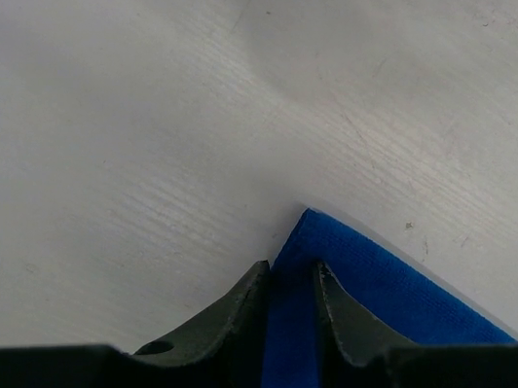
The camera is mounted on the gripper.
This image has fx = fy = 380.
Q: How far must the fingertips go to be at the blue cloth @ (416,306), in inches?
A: 2.2 inches
